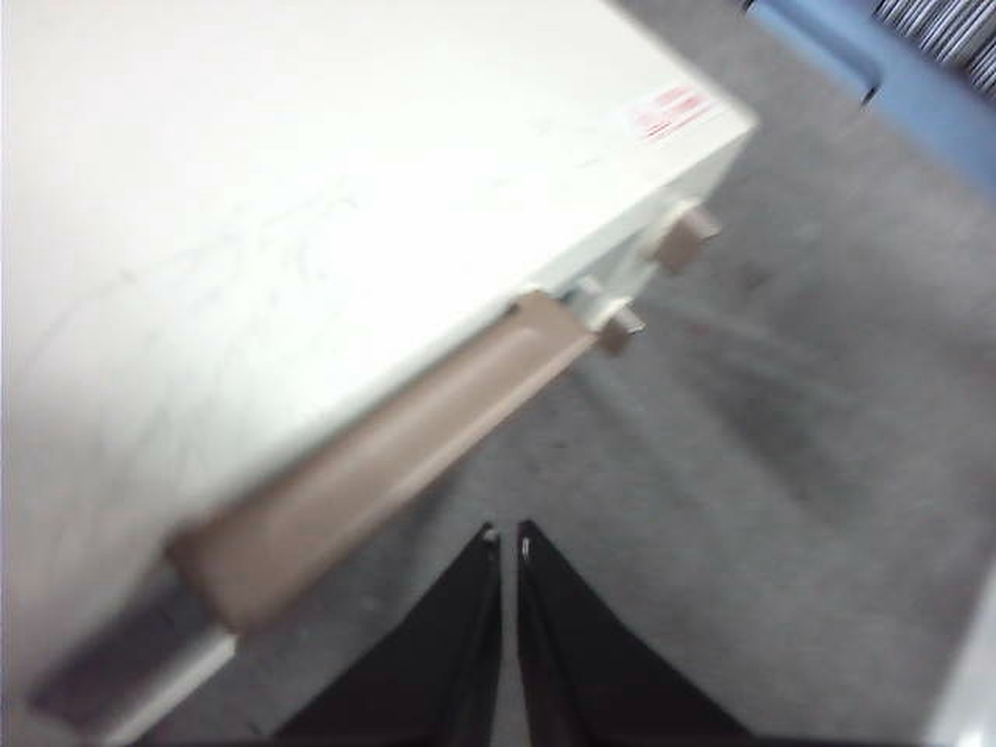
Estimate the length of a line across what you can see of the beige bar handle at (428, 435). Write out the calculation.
Actual span ≈ 13.3 cm
Endpoints: (200, 593), (584, 328)
Span in the image = √((584 - 200)² + (593 - 328)²) = 467 px
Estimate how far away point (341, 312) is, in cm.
19.1
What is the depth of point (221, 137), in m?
0.212
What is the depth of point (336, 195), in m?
0.213
